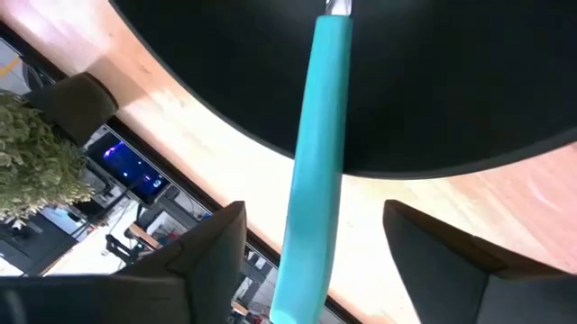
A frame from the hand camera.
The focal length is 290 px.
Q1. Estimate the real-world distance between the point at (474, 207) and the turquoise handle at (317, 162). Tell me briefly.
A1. About 15.8 centimeters apart.

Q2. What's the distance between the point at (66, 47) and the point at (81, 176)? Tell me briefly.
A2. Roughly 16.5 centimeters.

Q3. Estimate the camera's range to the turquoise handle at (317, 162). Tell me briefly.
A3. 8.2 centimeters from the camera.

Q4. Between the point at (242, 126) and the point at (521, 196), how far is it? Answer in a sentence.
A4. I'd say 16.2 centimeters.

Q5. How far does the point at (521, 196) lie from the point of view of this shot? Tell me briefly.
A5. Roughly 16.4 centimeters from the viewpoint.

